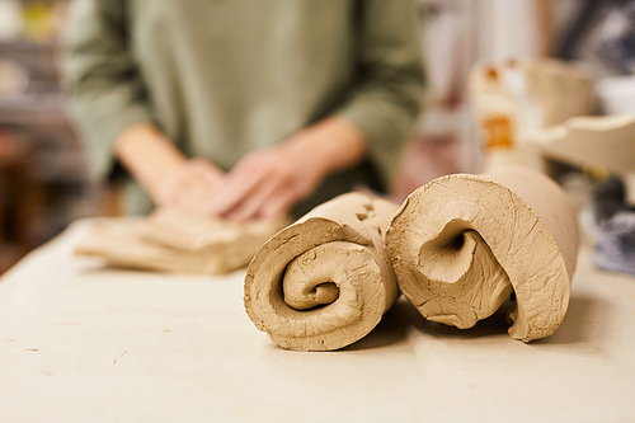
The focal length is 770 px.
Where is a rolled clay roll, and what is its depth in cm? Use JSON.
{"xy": [488, 249], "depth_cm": 54.3}
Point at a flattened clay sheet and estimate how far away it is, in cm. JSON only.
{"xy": [177, 243], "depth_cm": 75.4}
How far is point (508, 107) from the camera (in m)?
0.803
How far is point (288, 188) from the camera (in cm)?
84.2
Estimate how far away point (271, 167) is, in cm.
82.3
